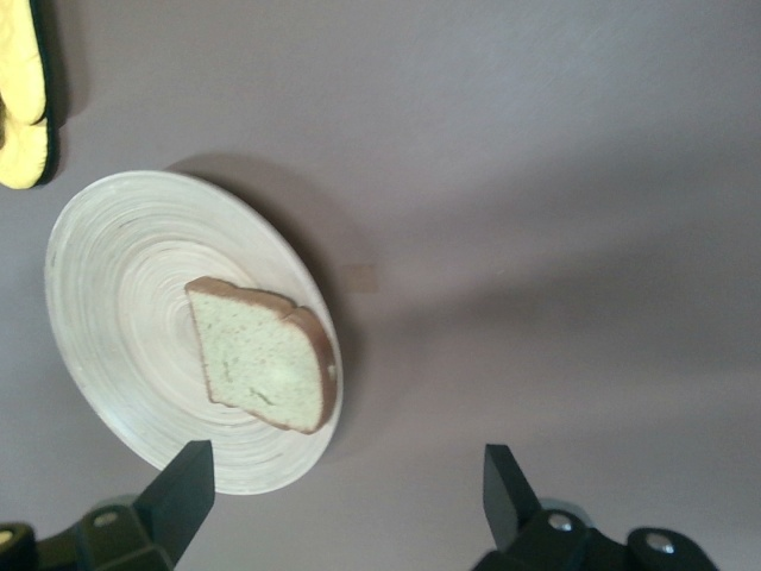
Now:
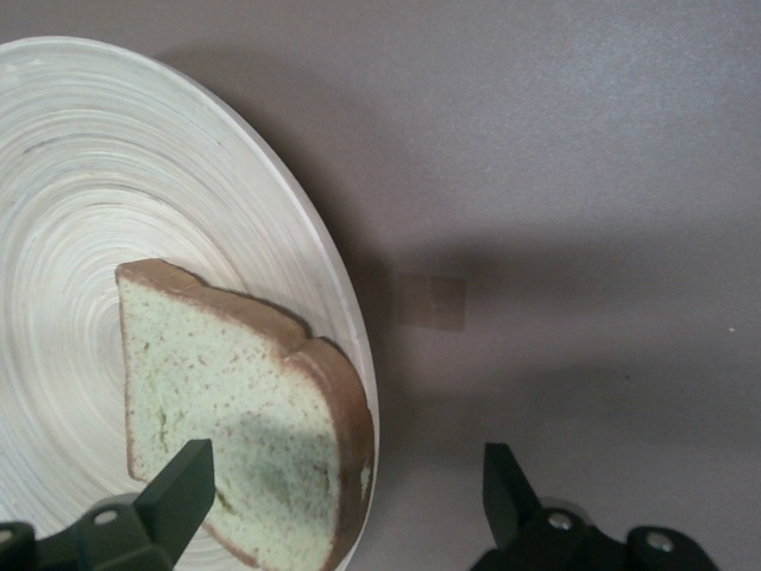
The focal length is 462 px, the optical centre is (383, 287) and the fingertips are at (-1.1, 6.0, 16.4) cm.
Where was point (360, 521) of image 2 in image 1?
[334, 391]
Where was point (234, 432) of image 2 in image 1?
[266, 361]
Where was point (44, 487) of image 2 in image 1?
[158, 421]
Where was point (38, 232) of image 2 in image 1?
[130, 270]
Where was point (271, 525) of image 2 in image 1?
[292, 404]
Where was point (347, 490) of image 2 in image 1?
[323, 377]
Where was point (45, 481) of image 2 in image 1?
[158, 418]
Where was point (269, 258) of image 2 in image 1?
[267, 269]
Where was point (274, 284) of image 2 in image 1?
[272, 282]
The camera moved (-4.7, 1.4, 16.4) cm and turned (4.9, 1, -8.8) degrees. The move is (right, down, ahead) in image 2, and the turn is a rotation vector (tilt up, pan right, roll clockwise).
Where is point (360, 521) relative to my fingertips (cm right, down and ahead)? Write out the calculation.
In image 1: (334, 391)
Lens distortion: small
Without the rotation = (334, 391) rotated by (-4.9, -1, 8.8) degrees = (306, 424)
Disparity in y = 424 − 521 = -97 px
Pixels from centre = 424 − 287 = 137 px
Depth = (focal length × move down − pixels from centre × move ahead) / disparity = (462 × 1.4 − 137 × 16.4) / (-97) = (646.8 − 2246.8) / (-97) = -1600 / (-97) = 16.5 cm
Right of the camera = (x − centre x) × depth / focal length = (360 − 383) × 16.5 / 462 = -0.8 cm
Down from the camera = (y − centre y) × depth / focal length = (521 − 287) × 16.5 / 462 = 8.4 cm
Offset = (right, down, depth) − fingertips = (-0.8, 8.4, 16.5) − (-1.1, 6.0, 16.4) = (0.3, 2.4, 0.1) cm
If I closed now, would that point be between the fingertips? no
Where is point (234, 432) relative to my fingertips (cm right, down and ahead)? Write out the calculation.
In image 1: (266, 361)
Lens distortion: small
Without the rotation = (266, 361) rotated by (-4.9, -1, 8.8) degrees = (242, 383)
Disparity in y = 383 − 432 = -49 px
Pixels from centre = 383 − 287 = 96 px
Depth = (focal length × move down − pixels from centre × move ahead) / disparity = (462 × 1.4 − 96 × 16.4) / (-49) = (646.8 − 1574.4) / (-49) = -927.6 / (-49) = 18.9 cm
Right of the camera = (x − centre x) × depth / focal length = (234 − 383) × 18.9 / 462 = -6.1 cm
Down from the camera = (y − centre y) × depth / focal length = (432 − 287) × 18.9 / 462 = 5.9 cm
Offset = (right, down, depth) − fingertips = (-6.1, 5.9, 18.9) − (-1.1, 6.0, 16.4) = (-5.0, -0.1, 2.5) cm
If I closed now, would that point be between the fingertips? no
